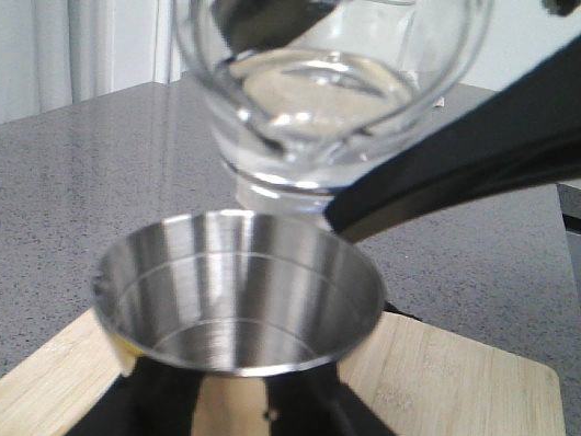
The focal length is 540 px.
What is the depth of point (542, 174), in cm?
10.9
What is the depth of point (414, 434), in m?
0.28
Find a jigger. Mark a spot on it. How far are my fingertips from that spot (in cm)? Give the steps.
Where the fingertips would meet: at (229, 394), depth ≈ 11.6 cm
Jigger: at (226, 307), depth ≈ 11.1 cm
Ahead = object depth - fingertip depth = 11.1 - 11.6 = -0.5 cm
Right of the fingertips ≈ -0.1 cm
Down from the fingertips ≈ -1.9 cm
Straight-line distance = √(ahead² + right² + down²) = √((-0.5)² + (-0.1)² + (-1.9)²) = 2.0 cm
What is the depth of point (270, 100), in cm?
11.1
